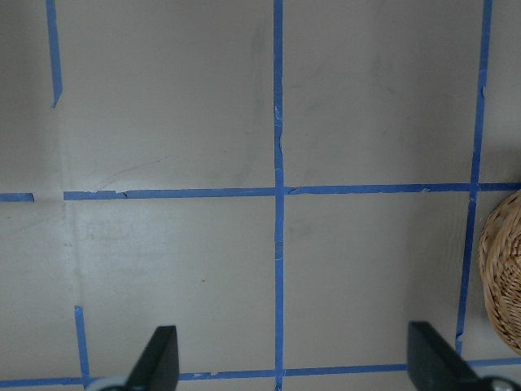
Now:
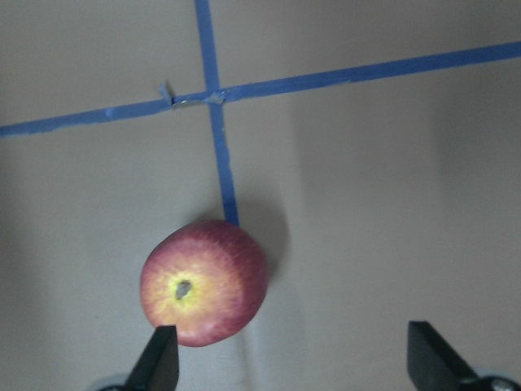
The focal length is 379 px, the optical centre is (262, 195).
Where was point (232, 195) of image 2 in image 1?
[57, 42]
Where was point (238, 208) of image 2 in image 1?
[60, 52]
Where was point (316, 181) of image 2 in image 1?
[113, 40]
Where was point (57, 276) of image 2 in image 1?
out of view
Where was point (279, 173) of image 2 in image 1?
[89, 31]
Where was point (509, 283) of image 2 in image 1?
[228, 120]
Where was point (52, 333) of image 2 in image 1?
out of view
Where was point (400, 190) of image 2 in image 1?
[166, 53]
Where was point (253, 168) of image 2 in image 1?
[72, 25]
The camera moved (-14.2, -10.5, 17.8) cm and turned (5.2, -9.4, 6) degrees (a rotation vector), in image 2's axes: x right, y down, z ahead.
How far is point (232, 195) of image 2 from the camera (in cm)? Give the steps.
In image 1: (57, 42)
Lens distortion: small
Corrected for the turn = (57, 42) rotated by (-5.2, 9.4, -6) degrees = (124, 107)
Parallax in x = 124 - 232 = -108 px
Pixels from centre = 124 - 262 = -138 px
Depth = (focal length · move right - pixels from centre · move ahead) / parallax = (379 · (-14.2) - (-138) · 17.8) / (-108) = (-5381.8 - (-2456.4)) / (-108) = -2925.4 / (-108) = 27.1 cm
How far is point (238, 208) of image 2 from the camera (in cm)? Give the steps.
In image 1: (60, 52)
Lens distortion: small
Corrected for the turn = (60, 52) rotated by (-5.2, 9.4, -6) degrees = (127, 115)
Parallax in x = 127 - 238 = -111 px
Pixels from centre = 127 - 262 = -135 px
Depth = (focal length · move right - pixels from centre · move ahead) / parallax = (379 · (-14.2) - (-135) · 17.8) / (-111) = (-5381.8 - (-2403)) / (-111) = -2978.8 / (-111) = 26.8 cm
